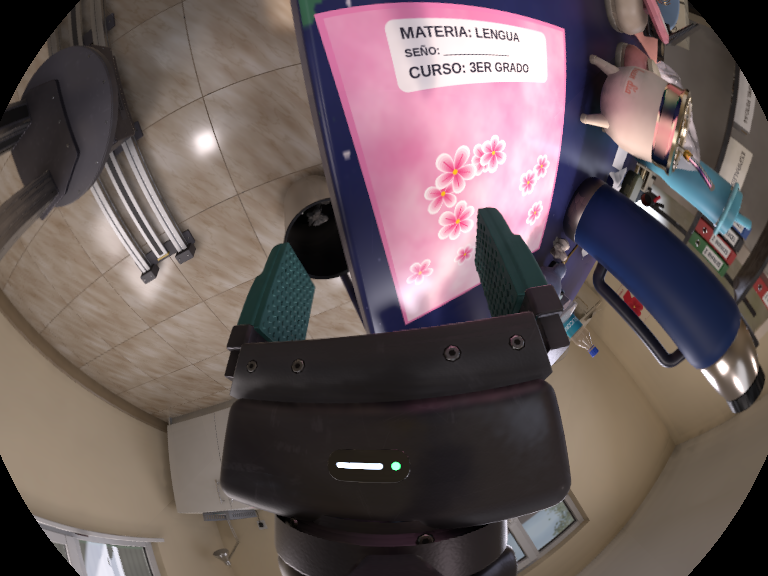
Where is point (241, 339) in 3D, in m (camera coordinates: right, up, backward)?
(-0.055, -0.020, -0.085)

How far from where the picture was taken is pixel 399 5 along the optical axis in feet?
0.211

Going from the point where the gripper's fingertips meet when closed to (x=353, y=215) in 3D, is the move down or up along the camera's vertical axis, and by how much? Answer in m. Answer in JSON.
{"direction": "up", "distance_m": 0.023}

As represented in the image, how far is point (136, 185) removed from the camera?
502 millimetres

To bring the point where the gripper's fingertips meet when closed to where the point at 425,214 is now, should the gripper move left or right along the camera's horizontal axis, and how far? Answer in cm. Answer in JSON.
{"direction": "right", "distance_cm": 2.7}

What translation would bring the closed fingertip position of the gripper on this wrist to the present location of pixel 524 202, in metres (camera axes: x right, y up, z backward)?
(0.127, 0.059, -0.067)

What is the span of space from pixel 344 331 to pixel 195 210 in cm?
105.4

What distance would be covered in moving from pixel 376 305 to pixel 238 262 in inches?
35.95

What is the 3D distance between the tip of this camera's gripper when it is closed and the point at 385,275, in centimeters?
5.7

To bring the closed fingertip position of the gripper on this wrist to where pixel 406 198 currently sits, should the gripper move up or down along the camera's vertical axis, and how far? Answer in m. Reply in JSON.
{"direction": "up", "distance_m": 0.036}

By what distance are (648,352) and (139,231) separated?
359.6 centimetres

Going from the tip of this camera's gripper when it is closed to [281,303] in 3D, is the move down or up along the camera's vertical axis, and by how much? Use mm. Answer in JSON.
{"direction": "down", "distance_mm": 26}

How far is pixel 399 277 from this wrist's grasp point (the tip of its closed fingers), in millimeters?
65

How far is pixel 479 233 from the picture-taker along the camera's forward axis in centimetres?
11.2

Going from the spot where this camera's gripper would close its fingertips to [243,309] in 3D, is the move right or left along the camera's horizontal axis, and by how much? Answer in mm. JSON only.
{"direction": "left", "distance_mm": 62}

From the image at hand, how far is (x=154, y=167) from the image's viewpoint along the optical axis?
50.9 cm

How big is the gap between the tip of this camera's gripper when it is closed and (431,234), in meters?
0.061

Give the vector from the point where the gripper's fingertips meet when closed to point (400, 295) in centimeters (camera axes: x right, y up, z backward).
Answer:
(1.3, -2.5, -7.9)

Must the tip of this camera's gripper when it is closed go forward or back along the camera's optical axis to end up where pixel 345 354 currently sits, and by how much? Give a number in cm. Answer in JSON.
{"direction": "back", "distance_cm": 6.2}

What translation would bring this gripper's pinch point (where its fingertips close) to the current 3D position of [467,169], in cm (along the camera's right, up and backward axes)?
(5.5, 6.0, -2.0)
